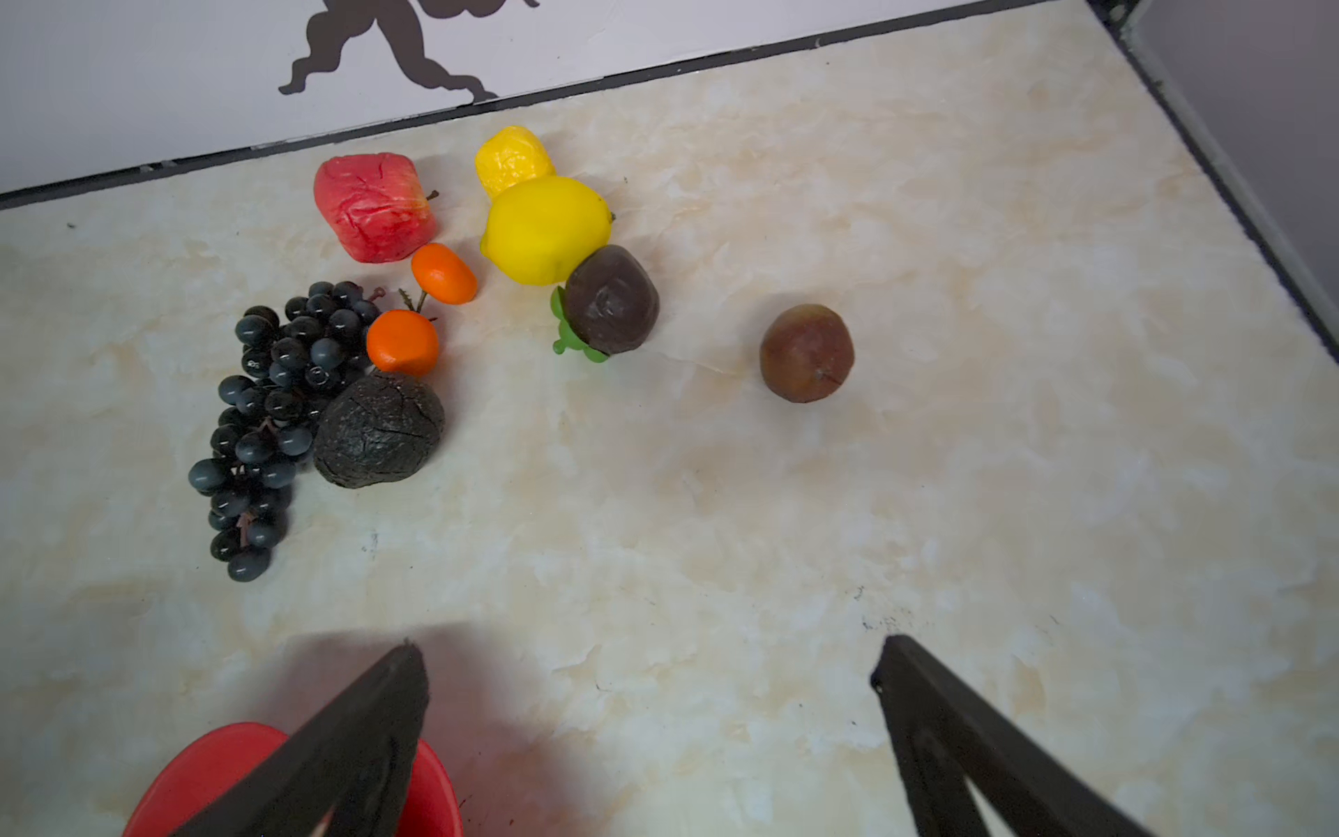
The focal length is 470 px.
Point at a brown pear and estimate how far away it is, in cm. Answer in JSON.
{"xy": [807, 352], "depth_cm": 24.7}
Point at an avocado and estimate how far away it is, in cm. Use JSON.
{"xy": [379, 429], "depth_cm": 25.8}
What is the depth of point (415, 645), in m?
0.264
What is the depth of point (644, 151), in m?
0.374
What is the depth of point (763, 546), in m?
0.258
